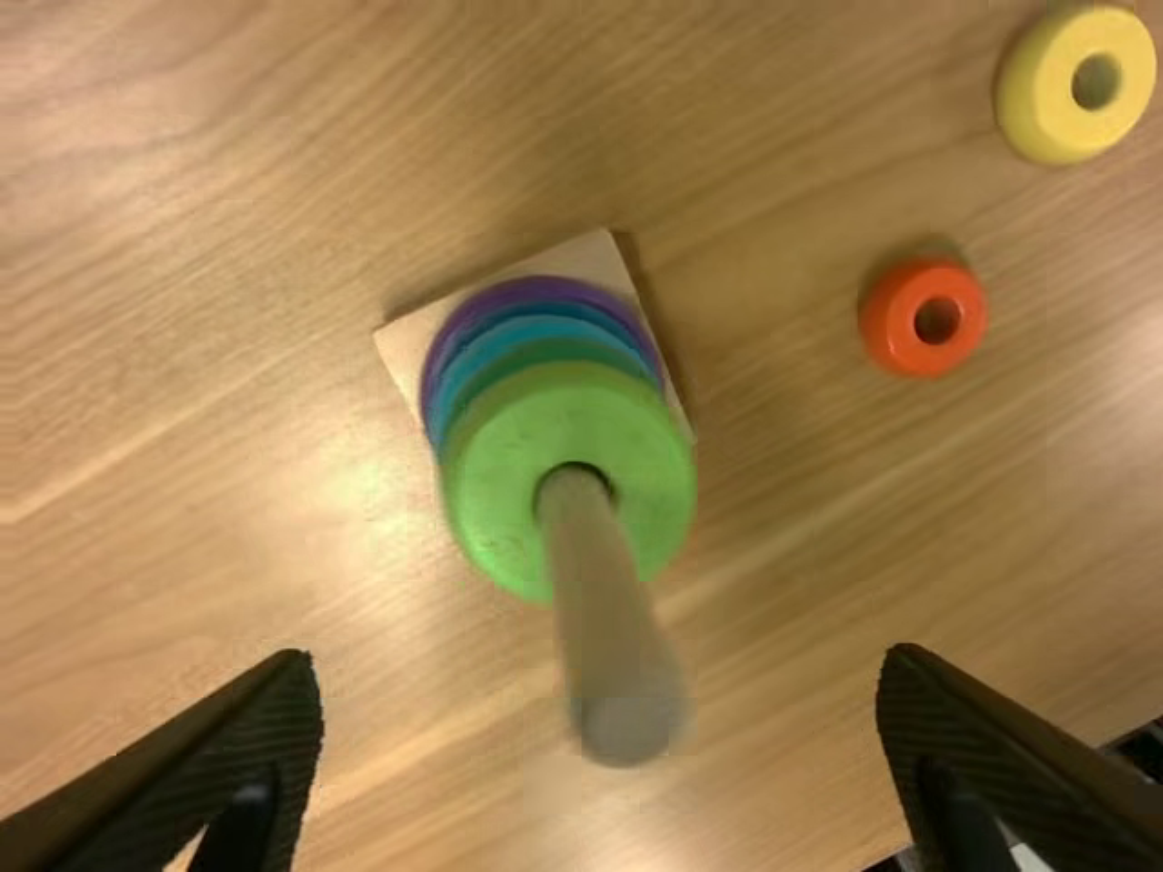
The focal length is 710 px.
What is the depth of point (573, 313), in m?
0.199
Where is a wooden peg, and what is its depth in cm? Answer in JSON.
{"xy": [607, 638], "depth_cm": 9.2}
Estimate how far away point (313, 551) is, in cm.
26.7
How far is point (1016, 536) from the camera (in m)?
0.302
